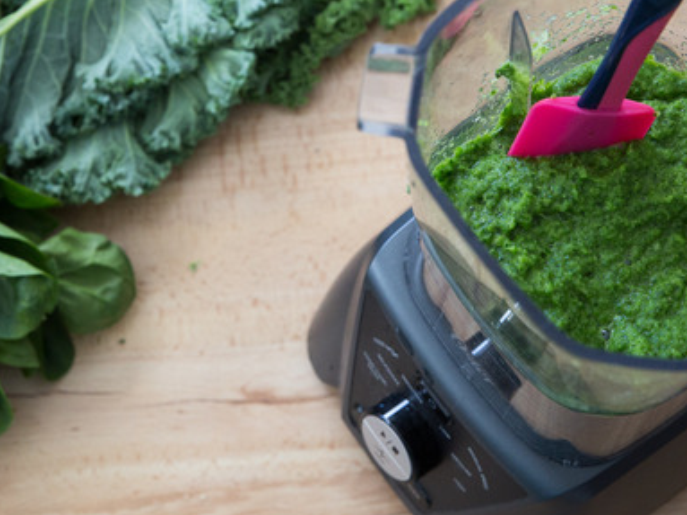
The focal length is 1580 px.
Give me the depth of point (212, 279). In centimeters, please. Leave out the unit.
93.1

Please give distance of the red spatula head at (580, 126) from the blender control dial at (400, 438). In centimeters, please. Leave out the unit.
19.8

distance from camera to point (192, 327), in centimeters? Leave out the unit.
92.7

Give me the depth of the blender control dial at (400, 438). In centimeters, please. Leave out the unit.
76.8

